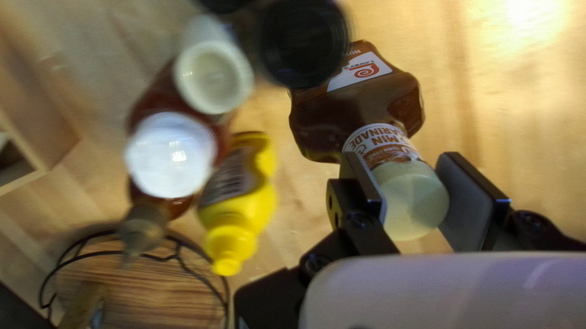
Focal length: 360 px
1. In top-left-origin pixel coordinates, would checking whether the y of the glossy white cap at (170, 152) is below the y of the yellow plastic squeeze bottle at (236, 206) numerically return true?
Yes.
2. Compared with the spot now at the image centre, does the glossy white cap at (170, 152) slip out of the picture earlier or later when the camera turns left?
Later.
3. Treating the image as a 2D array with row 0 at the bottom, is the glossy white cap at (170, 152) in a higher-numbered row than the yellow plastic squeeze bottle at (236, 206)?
Yes.
